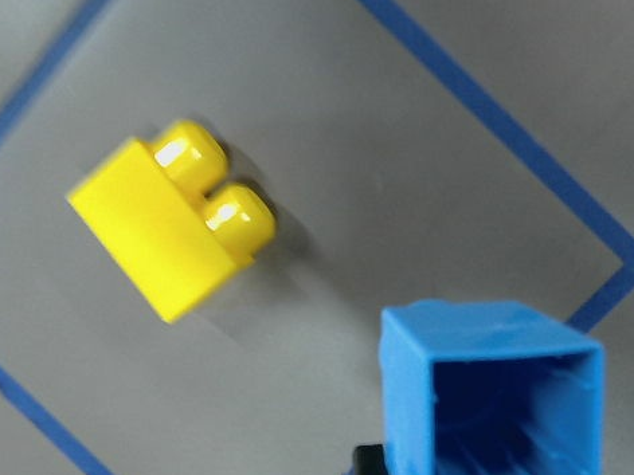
Operator: How far away from the viewer does the point at column 215, row 66 sit? Measure in inches.
Robot: 10.6 in
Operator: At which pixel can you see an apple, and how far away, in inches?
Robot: I can't answer that: there isn't an apple in the photo.
Operator: Is the point at column 481, row 333 in excess of 9 in from the lens?
Robot: nope
